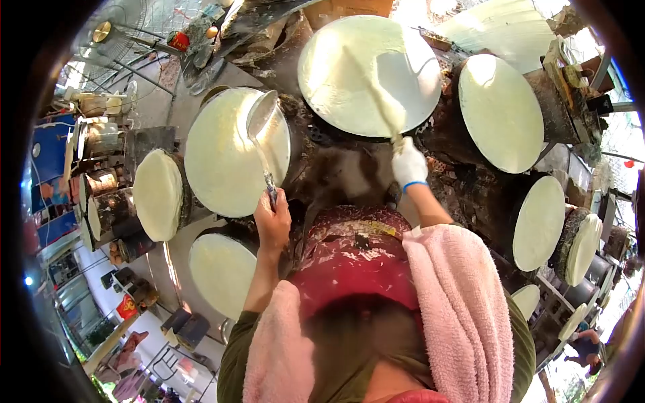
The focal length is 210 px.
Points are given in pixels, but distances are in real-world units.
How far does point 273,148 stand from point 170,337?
259.3 cm

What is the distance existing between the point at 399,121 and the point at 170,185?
76.8 cm

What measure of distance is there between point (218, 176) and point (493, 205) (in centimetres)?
102.1

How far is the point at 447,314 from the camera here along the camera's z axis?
170mm

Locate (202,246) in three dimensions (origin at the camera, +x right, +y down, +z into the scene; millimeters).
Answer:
(-488, 116, 630)

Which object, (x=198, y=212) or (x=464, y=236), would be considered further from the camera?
(x=198, y=212)

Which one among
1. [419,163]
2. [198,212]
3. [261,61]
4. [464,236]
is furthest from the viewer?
[198,212]

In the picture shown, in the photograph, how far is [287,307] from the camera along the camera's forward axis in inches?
7.87

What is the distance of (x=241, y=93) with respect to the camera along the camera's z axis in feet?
1.54

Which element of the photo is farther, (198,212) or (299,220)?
(299,220)

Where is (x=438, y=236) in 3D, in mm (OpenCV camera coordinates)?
(167, 35, 308)

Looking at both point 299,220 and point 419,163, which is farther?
point 299,220

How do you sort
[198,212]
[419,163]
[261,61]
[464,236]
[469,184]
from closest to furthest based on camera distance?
[464,236]
[419,163]
[261,61]
[198,212]
[469,184]

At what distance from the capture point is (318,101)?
18.70 inches

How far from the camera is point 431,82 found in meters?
0.43

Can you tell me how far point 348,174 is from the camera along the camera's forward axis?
4.270 ft

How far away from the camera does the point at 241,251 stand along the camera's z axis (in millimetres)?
602

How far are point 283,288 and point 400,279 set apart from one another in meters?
0.15

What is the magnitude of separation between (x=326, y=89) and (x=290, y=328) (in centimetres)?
51.9

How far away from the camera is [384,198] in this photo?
1.34m

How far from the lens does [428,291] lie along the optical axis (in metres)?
0.20

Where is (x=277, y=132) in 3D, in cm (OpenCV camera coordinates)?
(-15.5, -21.5, 49.8)

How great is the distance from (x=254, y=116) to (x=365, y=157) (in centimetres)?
100.0
